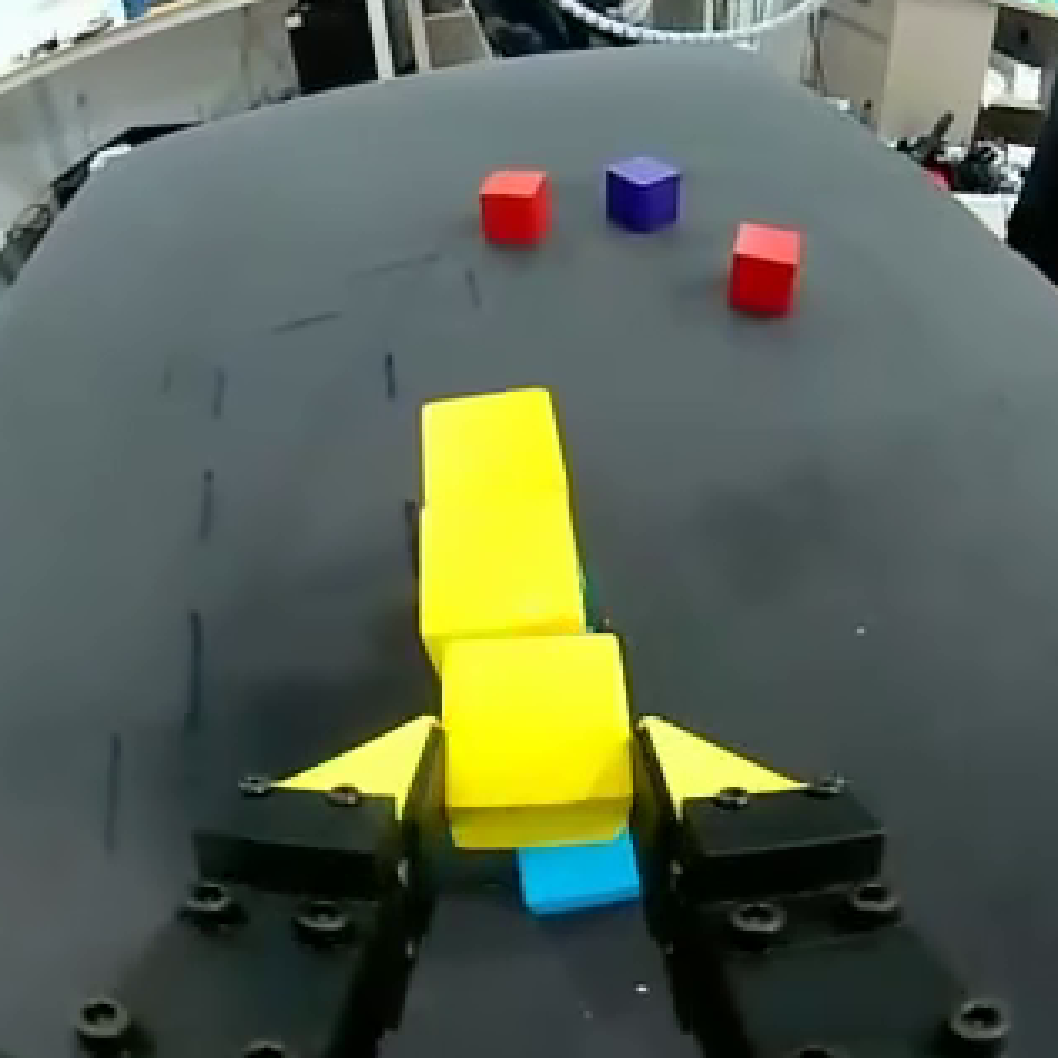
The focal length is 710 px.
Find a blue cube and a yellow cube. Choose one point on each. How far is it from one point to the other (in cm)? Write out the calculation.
Blue cube: pixel (560, 878), depth ~ 14.3 cm
Yellow cube: pixel (493, 560), depth ~ 13.5 cm
Gap across the image ~ 7.9 cm
Depth gap = 14.3 - 13.5 = 0.8 cm
Straight-line distance = sqrt(gap across the image**2 + depth gap**2) = sqrt(7.9**2 + 0.8**2) = 7.9 cm
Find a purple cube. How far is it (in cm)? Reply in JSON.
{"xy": [644, 185], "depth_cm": 35.6}
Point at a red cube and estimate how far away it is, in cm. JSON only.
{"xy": [768, 252], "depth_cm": 30.6}
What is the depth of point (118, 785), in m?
0.19
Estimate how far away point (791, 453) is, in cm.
26.4
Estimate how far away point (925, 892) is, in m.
0.15
